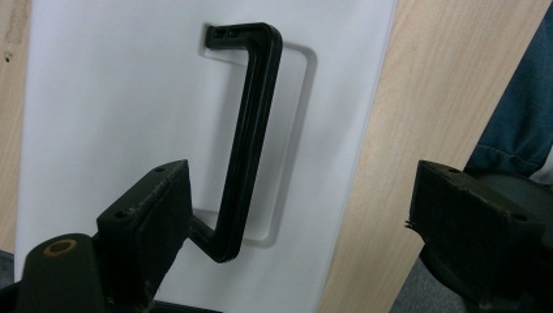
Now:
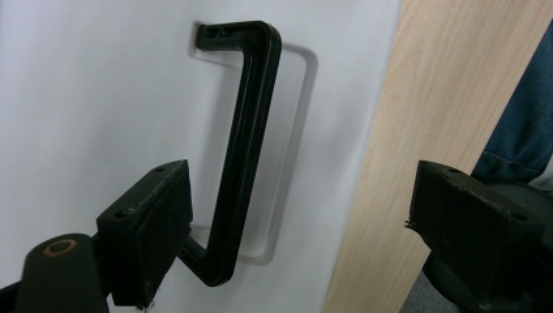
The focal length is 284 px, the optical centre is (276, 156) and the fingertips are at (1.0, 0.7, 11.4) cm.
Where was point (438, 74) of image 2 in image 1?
[433, 70]
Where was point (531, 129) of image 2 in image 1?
[530, 123]
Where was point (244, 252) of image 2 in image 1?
[249, 236]
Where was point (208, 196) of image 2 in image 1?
[216, 183]
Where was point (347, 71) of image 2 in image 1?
[344, 67]
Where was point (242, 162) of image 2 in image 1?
[247, 151]
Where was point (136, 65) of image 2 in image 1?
[151, 64]
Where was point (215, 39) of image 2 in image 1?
[223, 39]
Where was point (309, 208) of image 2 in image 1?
[310, 195]
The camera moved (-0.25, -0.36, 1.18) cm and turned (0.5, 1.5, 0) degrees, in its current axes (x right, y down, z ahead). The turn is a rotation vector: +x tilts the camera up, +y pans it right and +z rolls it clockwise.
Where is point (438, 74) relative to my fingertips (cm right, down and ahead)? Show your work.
Same point in image 1: (433, 70)
Lens distortion: small
Corrected for the turn = (433, 70) rotated by (-0.5, -1.5, 0) degrees = (423, 74)
Parallax in x = 423 − 438 = -15 px
Pixels from centre = 423 − 276 = 147 px
Depth = (focal length × move right − pixels from centre × move ahead) ÷ parallax = (284 × (-0.25) − 147 × 1.18) ÷ (-15) = (-71 − 173.46) ÷ (-15) = -244.46 ÷ (-15) = 16.3 cm
Right of the camera = (x − centre x) × depth ÷ focal length = (438 − 276) × 16.3 ÷ 284 = 9.3 cm
Down from the camera = (y − centre y) × depth ÷ focal length = (74 − 156) × 16.3 ÷ 284 = -4.7 cm
Offset = (right, down, depth) − fingertips = (9.3, -4.7, 16.3) − (1.0, 0.7, 11.4) = (8.3, -5.4, 4.9) cm
Between the fingers? no
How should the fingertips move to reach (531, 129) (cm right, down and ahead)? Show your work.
Same point in image 1: (530, 123)
Lens distortion: small
Corrected for the turn = (530, 123) rotated by (-0.5, -1.5, 0) degrees = (517, 126)
Parallax in x = 517 − 531 = -14 px
Pixels from centre = 517 − 276 = 241 px
Depth = (focal length × move right − pixels from centre × move ahead) ÷ parallax = (284 × (-0.25) − 241 × 1.18) ÷ (-14) = (-71 − 284.38) ÷ (-14) = -355.38 ÷ (-14) = 25.4 cm
Right of the camera ≈ 23.0 cm
Down from the camera ≈ -2.4 cm
Offset = (right, down, depth) − fingertips = (23.0, -2.4, 25.4) − (1.0, 0.7, 11.4) = (22.0, -3.1, 14.0) cm
Between the fingers? no
